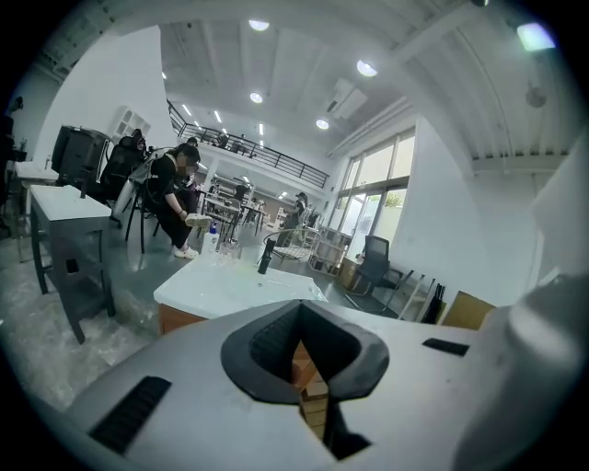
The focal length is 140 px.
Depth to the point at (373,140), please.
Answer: 4.05 meters
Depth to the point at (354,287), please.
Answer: 2.20 meters
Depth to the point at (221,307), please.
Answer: 0.33 meters
